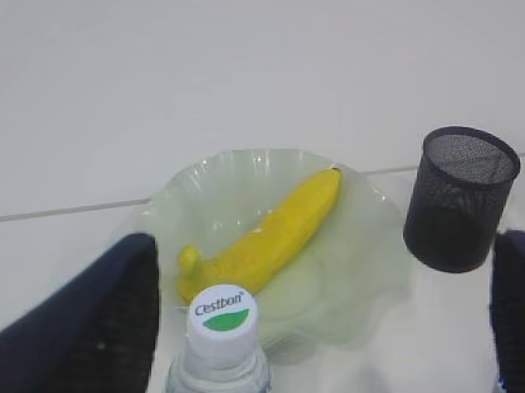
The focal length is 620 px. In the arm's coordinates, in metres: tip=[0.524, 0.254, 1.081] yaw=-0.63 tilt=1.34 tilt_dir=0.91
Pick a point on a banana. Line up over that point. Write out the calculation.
Banana: at (270, 232)
Going straight down, the gripper lands: below the picture
Error right in the picture ≈ -0.001 m
Error up in the picture ≈ 0.290 m
Picture right, in the arm's axes = (cos(yaw), sin(yaw)) = (cos(-0.63), sin(-0.63)) = (0.808, -0.589)
Picture up, in the arm's axes = (-sin(yaw), cos(yaw)) = (0.589, 0.808)
Move = error right × picture right + error up × picture up = -0.001 × (0.808, -0.589) + 0.290 × (0.589, 0.808) = (0.170, 0.235) m
Target = tip + move = (0.524, 0.254) + (0.170, 0.235) = (0.694, 0.489) m
Distance to move = √(0.170² + 0.235²) = 0.290 m
Lined up before moving (within 0.02 m)? 0.290 ≥ 0.02, so no
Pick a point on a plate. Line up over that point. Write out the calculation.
Plate: at (378, 261)
Going straight down, the gripper lands: below the picture
Error right in the picture ≈ 0.091 m
Error up in the picture ≈ 0.279 m
Picture right, in the arm's axes = (cos(yaw), sin(yaw)) = (cos(-0.63), sin(-0.63)) = (0.808, -0.589)
Picture up, in the arm's axes = (-sin(yaw), cos(yaw)) = (0.589, 0.808)
Move = error right × picture right + error up × picture up = 0.091 × (0.808, -0.589) + 0.279 × (0.589, 0.808) = (0.238, 0.172) m
Target = tip + move = (0.524, 0.254) + (0.238, 0.172) = (0.762, 0.426) m
Distance to move = √(0.238² + 0.172²) = 0.294 m
Lined up before moving (within 0.02 m)? 0.294 ≥ 0.02, so no
